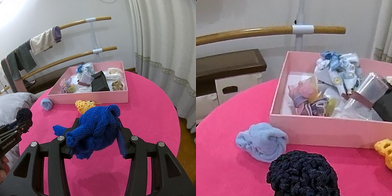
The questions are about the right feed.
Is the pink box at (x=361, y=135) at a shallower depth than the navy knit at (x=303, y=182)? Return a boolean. False
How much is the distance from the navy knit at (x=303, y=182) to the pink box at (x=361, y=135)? Approximately 21cm.
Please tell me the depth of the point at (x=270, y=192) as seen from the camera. Approximately 23cm.
